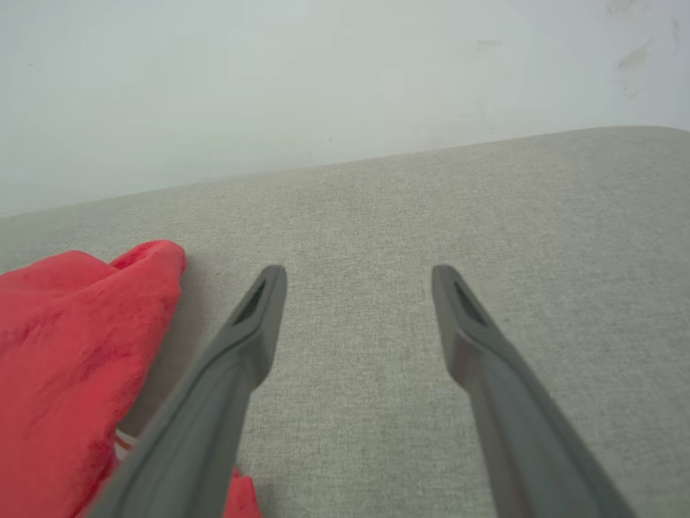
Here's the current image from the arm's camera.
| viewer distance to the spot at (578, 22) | 44.8 centimeters |
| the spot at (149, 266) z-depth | 22.5 centimeters |
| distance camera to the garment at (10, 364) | 17.5 centimeters |
